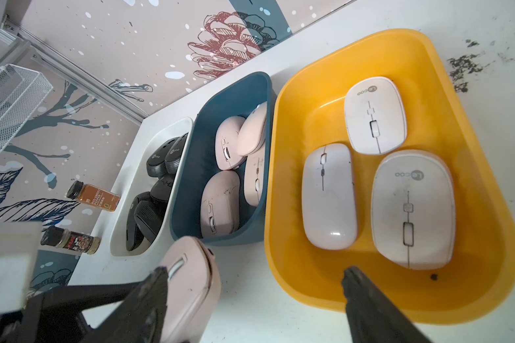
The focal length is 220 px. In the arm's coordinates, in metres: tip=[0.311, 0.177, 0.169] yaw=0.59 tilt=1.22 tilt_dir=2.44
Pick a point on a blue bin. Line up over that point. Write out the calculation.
Blue bin: pixel (249, 91)
Where the gripper would land: (334, 301)
Offset right in the picture ≈ -0.088 m
Offset up in the picture ≈ 0.289 m
Picture right, in the arm's axes = (cos(yaw), sin(yaw)) = (cos(0.59), sin(0.59)) = (0.831, 0.556)
Picture up, in the arm's axes = (-sin(yaw), cos(yaw)) = (-0.556, 0.831)
Move = offset right · picture right + offset up · picture up = -0.088 · (0.831, 0.556) + 0.289 · (-0.556, 0.831) = (-0.234, 0.191) m
Target = tip + move = (0.311, 0.177) + (-0.234, 0.191) = (0.077, 0.368) m
Length of the move = √((-0.234)² + 0.191²) = 0.302 m
Lined up to begin with (within 0.02 m)? 0.302 ≥ 0.02, so no
